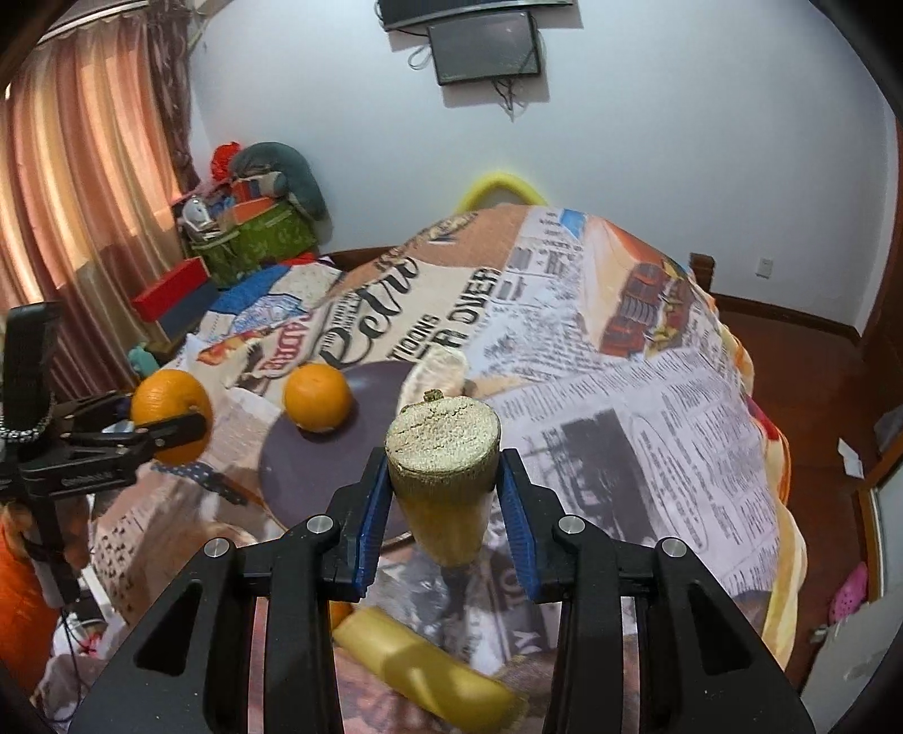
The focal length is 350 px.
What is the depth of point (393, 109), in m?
1.152
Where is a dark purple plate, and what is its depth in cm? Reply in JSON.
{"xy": [302, 467], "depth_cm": 28.0}
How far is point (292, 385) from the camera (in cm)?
29.1
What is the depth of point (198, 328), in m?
0.913
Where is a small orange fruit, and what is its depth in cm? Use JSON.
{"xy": [318, 398], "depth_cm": 28.6}
